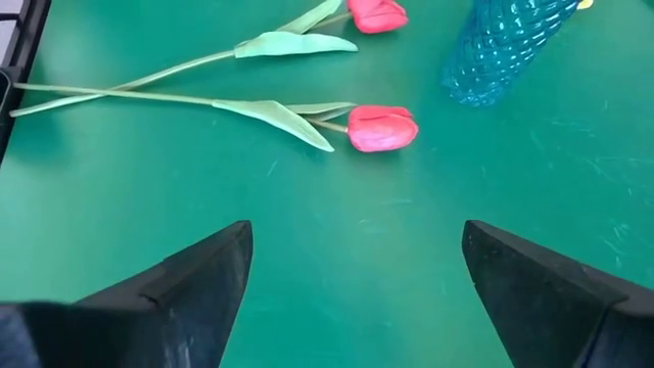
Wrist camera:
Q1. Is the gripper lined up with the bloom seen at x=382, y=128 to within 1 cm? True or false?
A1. False

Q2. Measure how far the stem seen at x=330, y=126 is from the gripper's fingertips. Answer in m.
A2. Approx. 0.159 m

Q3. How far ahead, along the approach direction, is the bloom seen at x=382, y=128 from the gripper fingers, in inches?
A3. Approx. 5.1 in

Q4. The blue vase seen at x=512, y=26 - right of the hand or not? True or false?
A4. True

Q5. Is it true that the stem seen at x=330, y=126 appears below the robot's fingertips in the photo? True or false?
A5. False

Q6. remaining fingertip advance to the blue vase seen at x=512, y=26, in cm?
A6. Approx. 12.9 cm

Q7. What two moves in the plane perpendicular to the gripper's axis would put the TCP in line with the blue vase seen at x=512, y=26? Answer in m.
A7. Right 0.106 m, up 0.075 m

